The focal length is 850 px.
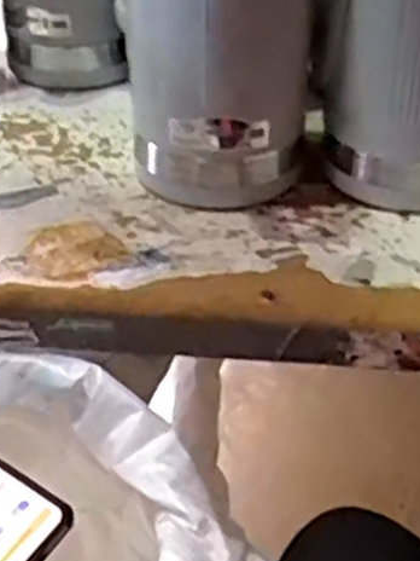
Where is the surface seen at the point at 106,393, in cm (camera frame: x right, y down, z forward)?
(-7.6, 8.2, 65.1)

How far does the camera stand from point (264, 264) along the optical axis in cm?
68.3

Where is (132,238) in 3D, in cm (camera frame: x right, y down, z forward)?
(-6.4, -3.5, 71.1)

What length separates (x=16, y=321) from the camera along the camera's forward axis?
2.207ft

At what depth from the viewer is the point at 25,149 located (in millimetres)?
834

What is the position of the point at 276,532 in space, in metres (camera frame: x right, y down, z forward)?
(0.071, 0.260, 0.913)

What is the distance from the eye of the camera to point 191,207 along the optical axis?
751 millimetres

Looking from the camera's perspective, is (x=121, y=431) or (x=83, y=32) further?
(x=83, y=32)

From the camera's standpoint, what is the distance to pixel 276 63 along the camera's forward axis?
2.424 ft

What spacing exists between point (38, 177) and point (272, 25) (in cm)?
25.5

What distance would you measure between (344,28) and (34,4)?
1.176ft

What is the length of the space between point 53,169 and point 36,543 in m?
0.355

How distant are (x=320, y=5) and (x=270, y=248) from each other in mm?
211

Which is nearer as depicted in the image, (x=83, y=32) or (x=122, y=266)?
(x=122, y=266)

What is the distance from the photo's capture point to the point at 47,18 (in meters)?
0.891

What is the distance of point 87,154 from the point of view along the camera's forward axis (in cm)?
83.3

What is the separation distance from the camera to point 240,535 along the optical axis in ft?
2.613

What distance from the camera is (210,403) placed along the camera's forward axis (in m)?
0.818

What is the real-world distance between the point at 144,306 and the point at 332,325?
0.141 meters

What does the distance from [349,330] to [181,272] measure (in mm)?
137
